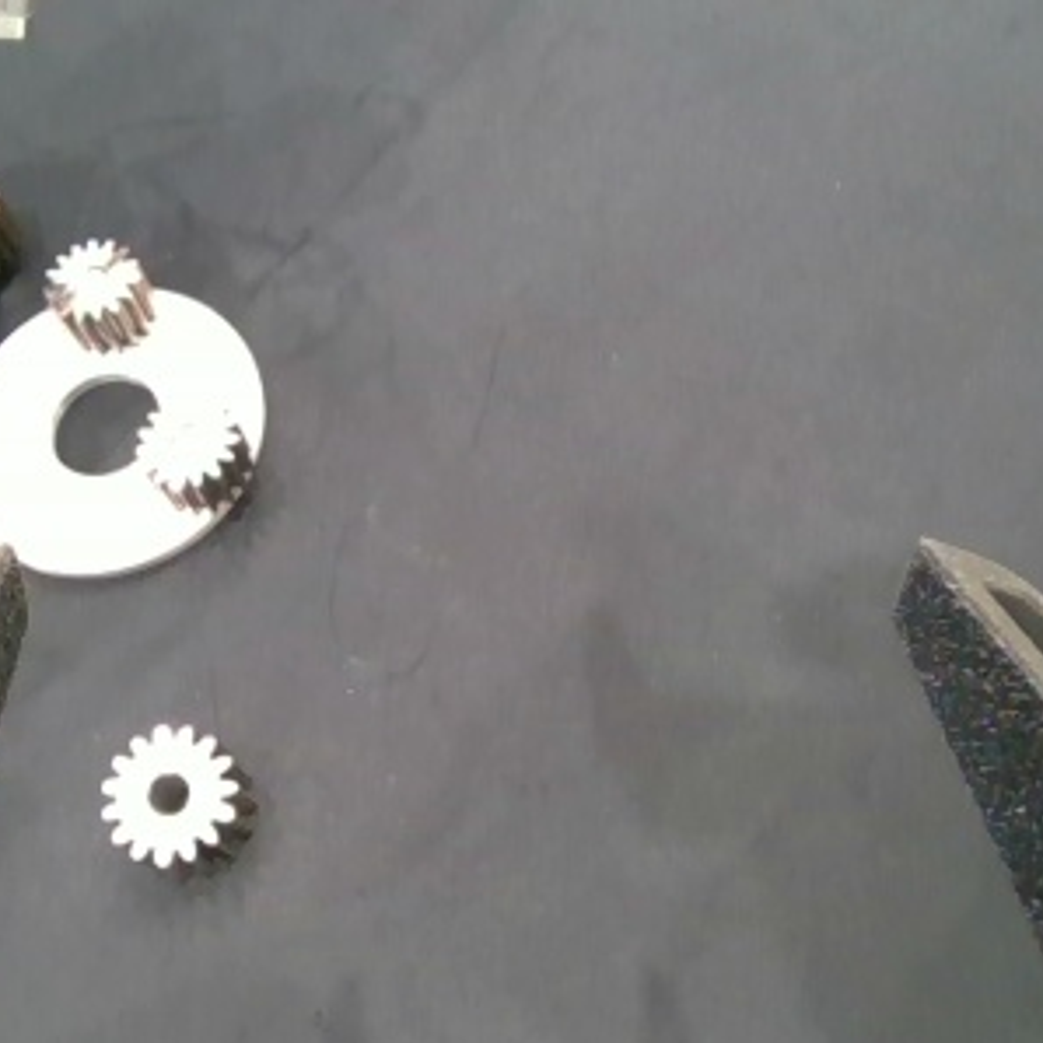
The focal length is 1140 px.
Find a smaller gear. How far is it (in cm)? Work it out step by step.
Position in the image: (183, 810)
Edges: (110, 798), (250, 798)
Apparent size = 250 - 110 = 140 px
Physical size: about 5.0 cm
Depth = focal length * physical size / apparent size = 1140 * 5.0 / 140 = 40.7 cm
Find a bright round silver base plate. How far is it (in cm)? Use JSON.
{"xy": [89, 526], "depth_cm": 47.1}
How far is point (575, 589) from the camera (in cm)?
44.0
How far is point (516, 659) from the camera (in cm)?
43.4
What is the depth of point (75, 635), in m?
0.465
